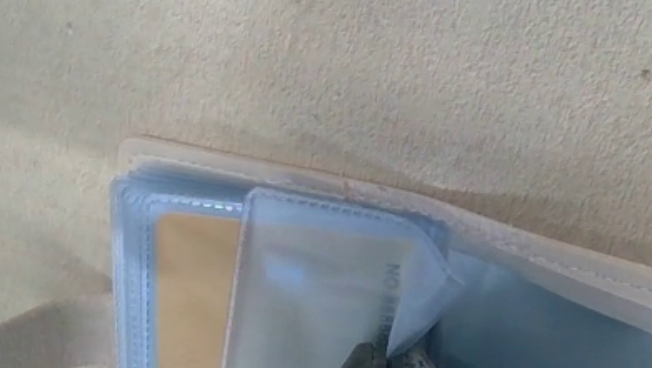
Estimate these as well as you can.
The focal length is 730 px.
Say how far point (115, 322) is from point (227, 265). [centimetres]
4.1cm
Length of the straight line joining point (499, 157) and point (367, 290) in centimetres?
3.6cm
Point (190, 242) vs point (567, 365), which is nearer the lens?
Point (567, 365)
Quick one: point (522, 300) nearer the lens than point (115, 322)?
Yes
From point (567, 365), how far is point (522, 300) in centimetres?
1.5cm
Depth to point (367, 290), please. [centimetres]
14.0cm
